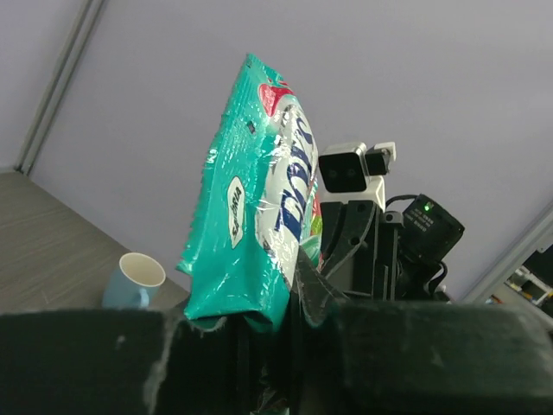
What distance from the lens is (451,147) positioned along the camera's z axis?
25.89 inches

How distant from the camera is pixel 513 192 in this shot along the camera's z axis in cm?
66.4

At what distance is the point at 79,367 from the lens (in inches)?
1.20

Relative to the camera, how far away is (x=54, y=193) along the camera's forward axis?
81.6 cm

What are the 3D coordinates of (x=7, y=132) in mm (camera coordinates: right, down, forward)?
(-580, -164, 719)

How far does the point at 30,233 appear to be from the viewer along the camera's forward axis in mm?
639

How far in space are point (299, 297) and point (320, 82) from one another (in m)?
0.644

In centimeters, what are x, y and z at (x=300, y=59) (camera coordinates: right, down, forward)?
(4.5, -29.4, 66.2)

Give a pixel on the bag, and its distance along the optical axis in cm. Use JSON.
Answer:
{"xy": [259, 198], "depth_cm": 9.9}

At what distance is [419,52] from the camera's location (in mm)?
623

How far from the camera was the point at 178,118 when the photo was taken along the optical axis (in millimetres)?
729

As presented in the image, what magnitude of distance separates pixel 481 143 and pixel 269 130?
67.2cm

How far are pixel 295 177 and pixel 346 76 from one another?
0.610m

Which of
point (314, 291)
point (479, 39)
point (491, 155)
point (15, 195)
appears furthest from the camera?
point (15, 195)

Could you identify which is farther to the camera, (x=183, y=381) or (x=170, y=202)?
(x=170, y=202)

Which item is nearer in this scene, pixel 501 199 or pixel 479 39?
pixel 479 39

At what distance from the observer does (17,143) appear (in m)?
0.760

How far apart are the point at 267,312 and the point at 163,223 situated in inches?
29.48
